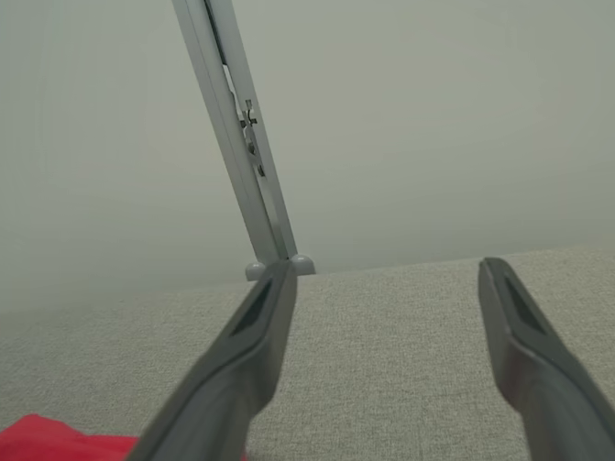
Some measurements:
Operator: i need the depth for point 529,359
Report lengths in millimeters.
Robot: Somewhere near 71 mm.
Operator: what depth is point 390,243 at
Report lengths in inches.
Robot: Roughly 29.0 in from the viewpoint.
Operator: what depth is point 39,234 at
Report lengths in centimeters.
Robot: It's 85.7 cm away.
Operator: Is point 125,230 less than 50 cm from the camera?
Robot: no
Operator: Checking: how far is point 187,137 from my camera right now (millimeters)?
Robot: It's 716 mm away.
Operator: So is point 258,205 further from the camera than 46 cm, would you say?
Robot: yes
